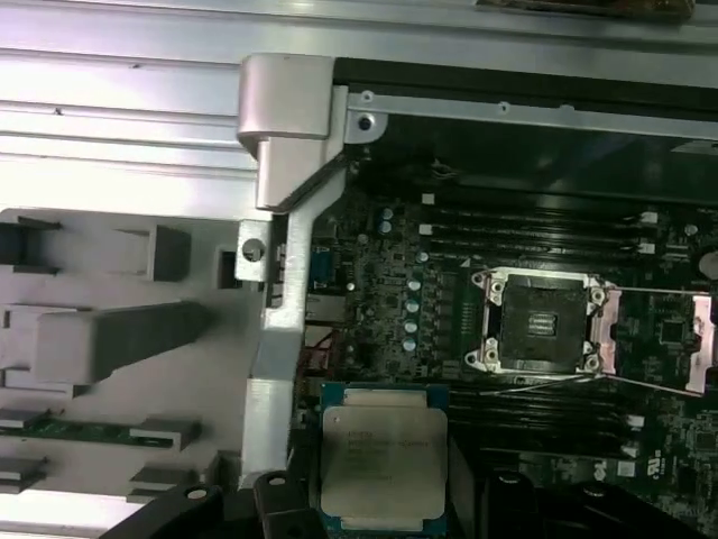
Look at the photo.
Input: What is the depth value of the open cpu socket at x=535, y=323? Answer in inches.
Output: 12.2 inches
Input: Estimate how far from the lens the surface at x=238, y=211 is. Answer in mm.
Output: 326 millimeters
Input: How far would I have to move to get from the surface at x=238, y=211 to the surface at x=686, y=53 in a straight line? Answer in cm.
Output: 36.4 centimeters
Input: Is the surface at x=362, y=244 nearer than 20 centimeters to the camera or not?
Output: no
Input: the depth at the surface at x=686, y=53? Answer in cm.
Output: 34.0 centimeters
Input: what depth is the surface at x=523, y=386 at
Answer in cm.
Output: 31.3 centimeters
